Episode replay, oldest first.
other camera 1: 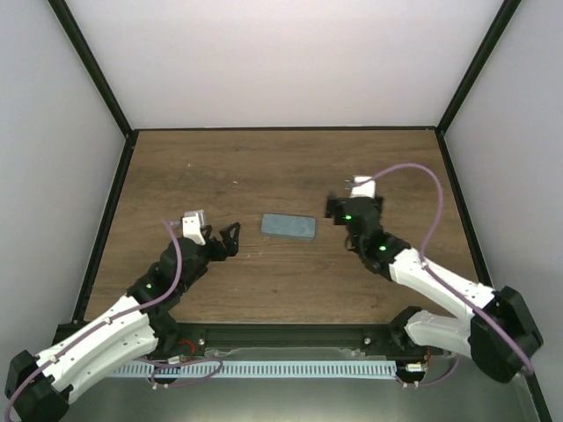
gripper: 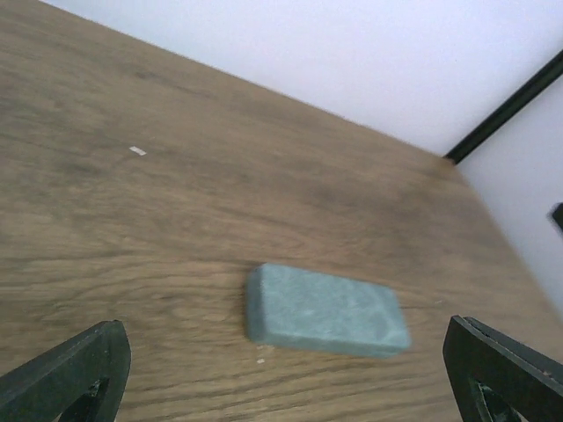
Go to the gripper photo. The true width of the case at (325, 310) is 7 centimetres.
